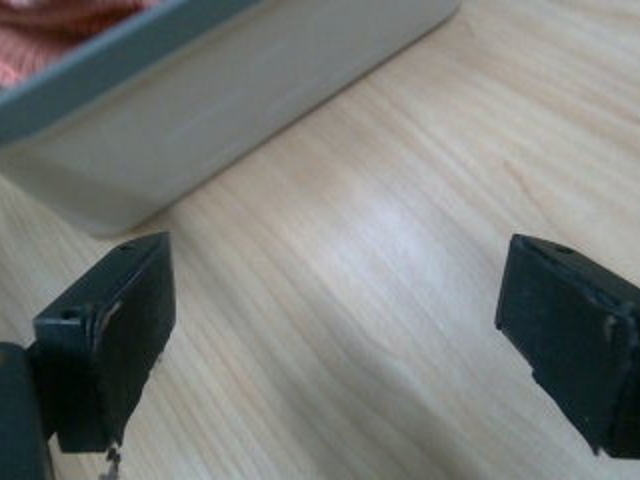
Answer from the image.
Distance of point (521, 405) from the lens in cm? Maybe 15.0 centimeters.
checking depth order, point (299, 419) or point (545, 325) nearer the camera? point (545, 325)
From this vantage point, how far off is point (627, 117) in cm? About 20.2 centimeters from the camera.
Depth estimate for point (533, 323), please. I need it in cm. Depth: 8.7 centimeters.
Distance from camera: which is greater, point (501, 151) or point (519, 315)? Point (501, 151) is further away.
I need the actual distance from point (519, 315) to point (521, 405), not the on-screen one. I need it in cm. Just about 7.6 centimeters.
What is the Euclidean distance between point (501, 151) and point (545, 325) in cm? About 13.6 centimeters, straight-line.
